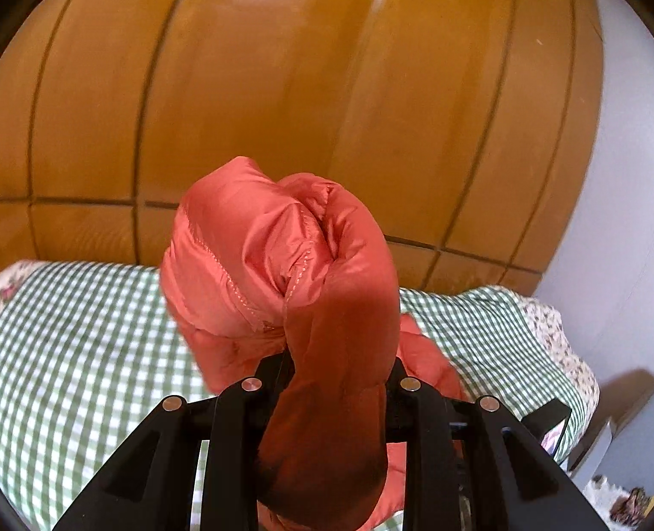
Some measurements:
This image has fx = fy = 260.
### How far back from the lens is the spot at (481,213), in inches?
26.0 inches

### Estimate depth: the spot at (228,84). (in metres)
0.366 metres

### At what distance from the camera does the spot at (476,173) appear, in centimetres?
58.1 centimetres

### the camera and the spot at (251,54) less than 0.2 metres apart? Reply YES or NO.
NO

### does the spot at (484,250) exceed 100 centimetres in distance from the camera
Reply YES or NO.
NO

